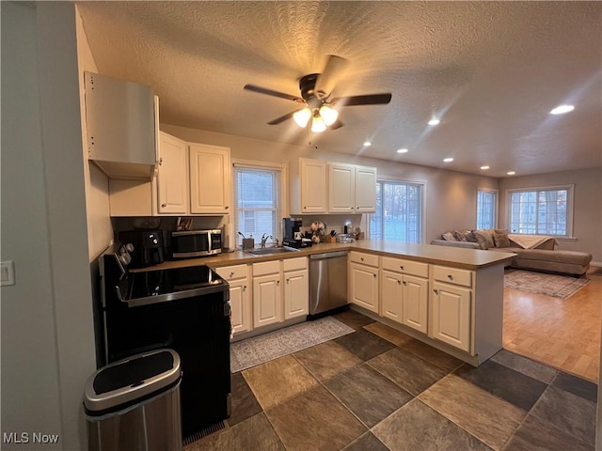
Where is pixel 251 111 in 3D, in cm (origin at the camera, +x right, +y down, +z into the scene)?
(-51, -117, 257)

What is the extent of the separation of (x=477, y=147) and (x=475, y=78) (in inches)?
100

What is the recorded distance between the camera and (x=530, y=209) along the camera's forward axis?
7262 mm

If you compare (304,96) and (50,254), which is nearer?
(50,254)

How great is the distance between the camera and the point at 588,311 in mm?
3375

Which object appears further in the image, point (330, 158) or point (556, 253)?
point (556, 253)

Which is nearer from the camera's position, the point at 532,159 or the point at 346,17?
the point at 346,17

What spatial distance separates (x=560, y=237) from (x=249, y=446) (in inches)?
357

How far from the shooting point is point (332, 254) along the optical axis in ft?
10.7

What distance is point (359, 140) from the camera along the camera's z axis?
3.66 metres

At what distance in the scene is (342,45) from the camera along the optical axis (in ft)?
5.16

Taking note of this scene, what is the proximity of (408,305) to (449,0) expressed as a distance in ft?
8.19

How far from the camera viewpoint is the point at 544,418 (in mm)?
1650

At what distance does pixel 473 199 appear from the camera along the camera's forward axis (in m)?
6.84

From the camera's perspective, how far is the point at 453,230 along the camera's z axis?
20.5 ft

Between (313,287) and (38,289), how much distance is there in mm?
2418

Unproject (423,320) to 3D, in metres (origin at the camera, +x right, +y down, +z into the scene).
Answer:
(1.25, 0.97, 2.54)

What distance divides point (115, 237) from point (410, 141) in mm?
3897

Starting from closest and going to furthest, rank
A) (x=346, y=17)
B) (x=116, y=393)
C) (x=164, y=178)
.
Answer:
(x=116, y=393) < (x=346, y=17) < (x=164, y=178)

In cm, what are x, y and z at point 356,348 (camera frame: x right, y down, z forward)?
(56, 125, 254)

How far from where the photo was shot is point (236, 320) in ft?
8.41

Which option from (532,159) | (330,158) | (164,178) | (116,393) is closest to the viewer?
(116,393)

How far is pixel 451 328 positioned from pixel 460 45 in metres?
2.25
